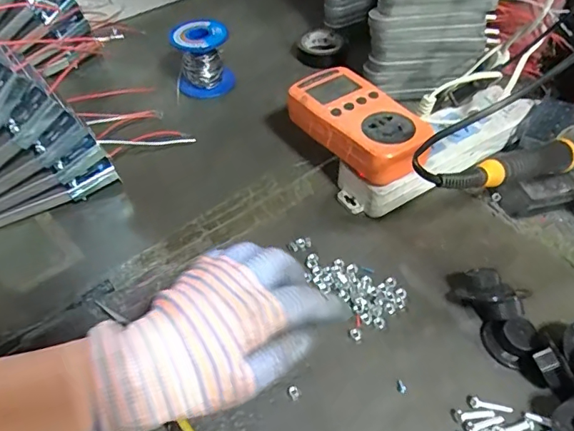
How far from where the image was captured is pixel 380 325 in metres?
0.337

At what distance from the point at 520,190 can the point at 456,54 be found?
0.165 meters

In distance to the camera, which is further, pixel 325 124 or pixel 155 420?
pixel 325 124

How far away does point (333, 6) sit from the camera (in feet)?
1.874

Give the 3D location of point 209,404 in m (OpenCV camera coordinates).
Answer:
(-0.041, 0.100, 0.249)

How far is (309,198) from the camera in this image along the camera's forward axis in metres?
0.422

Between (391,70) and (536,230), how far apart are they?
0.718 ft

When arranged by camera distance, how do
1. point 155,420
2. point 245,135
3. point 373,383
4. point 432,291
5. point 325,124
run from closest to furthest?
1. point 155,420
2. point 373,383
3. point 432,291
4. point 325,124
5. point 245,135

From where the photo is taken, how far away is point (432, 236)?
1.291 feet

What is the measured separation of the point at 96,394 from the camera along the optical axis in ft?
0.757

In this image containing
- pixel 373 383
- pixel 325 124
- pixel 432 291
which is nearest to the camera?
pixel 373 383

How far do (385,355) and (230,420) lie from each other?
4.38 inches

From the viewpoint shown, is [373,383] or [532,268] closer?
[373,383]

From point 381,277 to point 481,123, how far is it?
183mm

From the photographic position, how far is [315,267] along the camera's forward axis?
369 millimetres

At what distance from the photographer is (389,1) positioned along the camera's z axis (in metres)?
0.443

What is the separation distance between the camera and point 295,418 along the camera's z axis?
29.7 cm

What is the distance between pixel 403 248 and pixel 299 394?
146mm

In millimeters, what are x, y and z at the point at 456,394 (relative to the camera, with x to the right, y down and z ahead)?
(109, 115, 303)

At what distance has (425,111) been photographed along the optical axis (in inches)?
15.77

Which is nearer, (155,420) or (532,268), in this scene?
(155,420)

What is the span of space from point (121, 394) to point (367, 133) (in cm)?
25.5

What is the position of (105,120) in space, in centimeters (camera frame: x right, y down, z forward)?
(-17.4, -9.1, 45.2)
